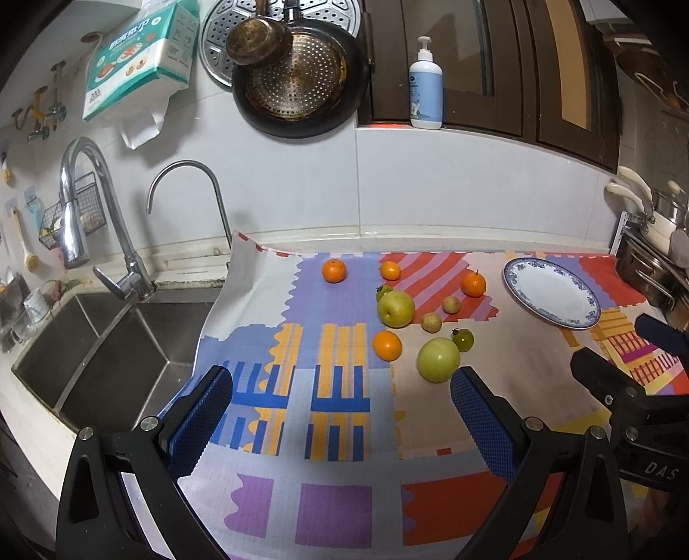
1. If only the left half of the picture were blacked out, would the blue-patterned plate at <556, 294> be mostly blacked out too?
No.
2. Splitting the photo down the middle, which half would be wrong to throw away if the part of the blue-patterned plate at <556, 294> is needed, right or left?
Right.
